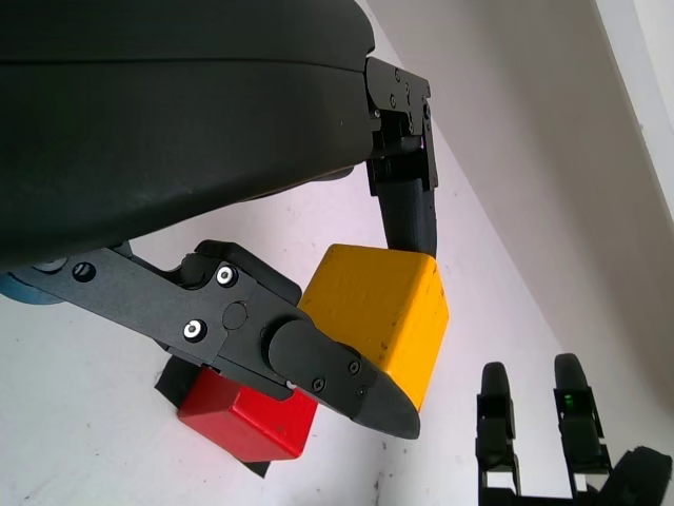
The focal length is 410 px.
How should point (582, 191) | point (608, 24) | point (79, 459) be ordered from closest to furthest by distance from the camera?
point (79, 459) < point (608, 24) < point (582, 191)

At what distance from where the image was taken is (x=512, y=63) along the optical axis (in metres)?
0.467

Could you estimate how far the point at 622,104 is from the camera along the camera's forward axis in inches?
17.93

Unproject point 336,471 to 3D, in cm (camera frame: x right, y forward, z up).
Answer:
(0.0, 27.8, -15.0)

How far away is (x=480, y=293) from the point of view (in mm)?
537

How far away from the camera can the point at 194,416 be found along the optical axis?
0.634ft

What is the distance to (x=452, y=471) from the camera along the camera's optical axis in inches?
15.46

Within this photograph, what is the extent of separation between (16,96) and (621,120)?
57.1 centimetres

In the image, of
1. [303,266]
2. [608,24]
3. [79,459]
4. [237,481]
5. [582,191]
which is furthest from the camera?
[582,191]

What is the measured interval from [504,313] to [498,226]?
0.129 m

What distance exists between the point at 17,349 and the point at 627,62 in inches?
21.32

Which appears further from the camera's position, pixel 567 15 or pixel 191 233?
pixel 567 15

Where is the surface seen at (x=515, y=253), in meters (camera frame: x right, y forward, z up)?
(0.276, 0.637, -0.006)

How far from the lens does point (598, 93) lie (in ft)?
1.500

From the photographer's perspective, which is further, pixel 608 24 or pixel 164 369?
pixel 608 24

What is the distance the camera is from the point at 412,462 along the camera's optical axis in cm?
34.9

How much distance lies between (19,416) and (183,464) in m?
0.075

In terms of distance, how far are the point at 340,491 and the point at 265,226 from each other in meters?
0.186

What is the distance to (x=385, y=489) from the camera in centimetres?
31.3

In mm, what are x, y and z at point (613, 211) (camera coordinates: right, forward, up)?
(366, 543, 51)

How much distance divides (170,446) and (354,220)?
22.1 cm

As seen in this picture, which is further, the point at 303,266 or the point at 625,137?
the point at 625,137

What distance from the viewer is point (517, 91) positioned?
0.484 metres
